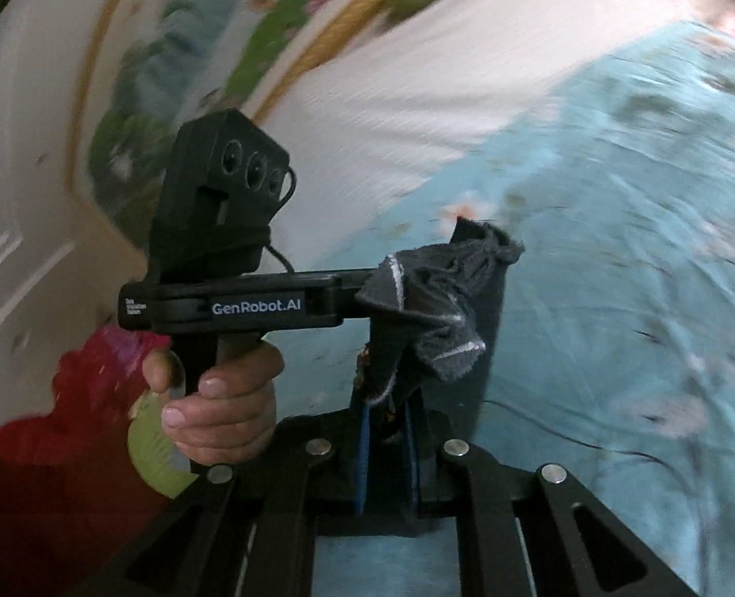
Prompt: distance camera the spot at pixel (152, 169)
Tell me briefly.
Response: Close to 98.0 cm.

Prompt: When you look at this photo, can you tell me which of the two, the spot at pixel (476, 208) or the spot at pixel (522, 227), is positioned farther away from the camera that took it? Answer in a sentence.
Response: It's the spot at pixel (476, 208).

Prompt: Which is the more faraway one, the spot at pixel (324, 497) or the spot at pixel (551, 145)? Tell me briefly.
Response: The spot at pixel (551, 145), by depth.

Prompt: At what distance from the camera does the spot at pixel (282, 479) appear? Tell me briefly.
Response: Estimated at 6.5 cm.

Prompt: please estimate depth for the spot at pixel (292, 105)
Tell me briefly.
Response: Looks like 56.2 cm.

